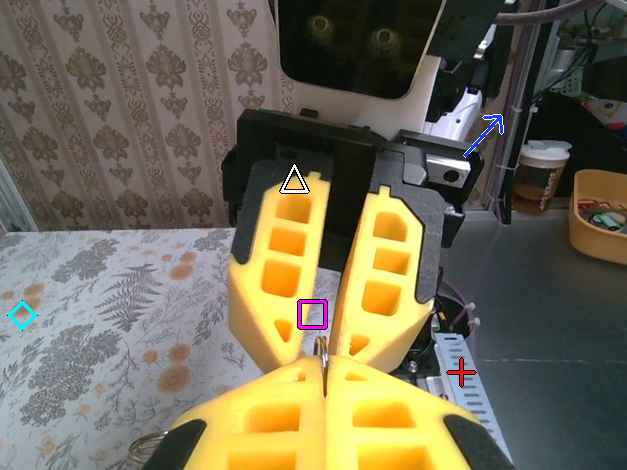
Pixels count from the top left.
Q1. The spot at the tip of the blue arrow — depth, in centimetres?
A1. Approximately 70.8 cm

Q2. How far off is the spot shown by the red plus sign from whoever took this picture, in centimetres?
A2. Approximately 48.5 cm

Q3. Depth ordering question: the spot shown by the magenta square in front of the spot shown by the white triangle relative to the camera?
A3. No

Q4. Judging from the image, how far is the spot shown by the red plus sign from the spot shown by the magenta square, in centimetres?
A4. Approximately 21.9 cm

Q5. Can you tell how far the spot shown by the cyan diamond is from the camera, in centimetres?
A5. Approximately 58.2 cm

